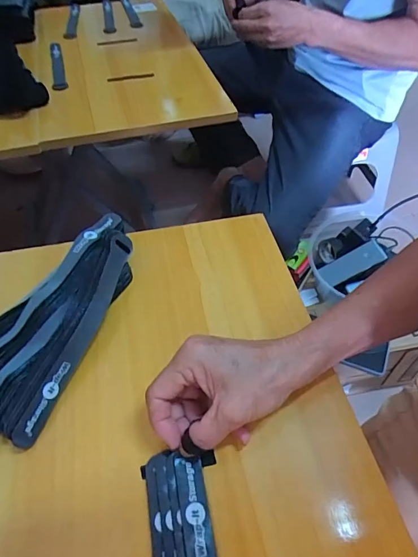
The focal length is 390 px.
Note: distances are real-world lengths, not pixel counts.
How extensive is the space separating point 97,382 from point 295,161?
2.104ft

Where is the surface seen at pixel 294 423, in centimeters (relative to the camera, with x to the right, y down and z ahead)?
(6.6, 11.2, 30.0)

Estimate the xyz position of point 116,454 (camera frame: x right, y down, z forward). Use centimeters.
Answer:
(-6.9, 13.0, 28.8)

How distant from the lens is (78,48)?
761 mm

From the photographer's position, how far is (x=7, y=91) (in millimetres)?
611

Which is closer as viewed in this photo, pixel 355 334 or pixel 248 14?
pixel 355 334

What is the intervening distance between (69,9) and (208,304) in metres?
0.889

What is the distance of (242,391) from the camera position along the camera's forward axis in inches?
10.23

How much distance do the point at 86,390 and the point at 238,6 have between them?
74.0 cm

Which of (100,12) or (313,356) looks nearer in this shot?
(313,356)

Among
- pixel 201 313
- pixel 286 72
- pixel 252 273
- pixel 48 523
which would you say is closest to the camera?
pixel 48 523

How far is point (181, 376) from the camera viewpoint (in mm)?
267

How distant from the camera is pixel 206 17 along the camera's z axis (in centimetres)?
115.0

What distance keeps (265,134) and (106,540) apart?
3.552 feet

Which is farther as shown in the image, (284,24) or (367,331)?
(284,24)

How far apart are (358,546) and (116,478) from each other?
167 mm

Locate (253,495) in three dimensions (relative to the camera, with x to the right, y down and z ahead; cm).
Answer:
(3.1, 15.0, 27.0)

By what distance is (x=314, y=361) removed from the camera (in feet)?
0.897

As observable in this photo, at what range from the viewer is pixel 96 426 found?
302 mm

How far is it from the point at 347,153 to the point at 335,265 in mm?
280

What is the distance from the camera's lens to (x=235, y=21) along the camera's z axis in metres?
0.720

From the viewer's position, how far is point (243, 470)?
281 mm

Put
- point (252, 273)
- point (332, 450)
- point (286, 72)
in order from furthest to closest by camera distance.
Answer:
1. point (286, 72)
2. point (252, 273)
3. point (332, 450)
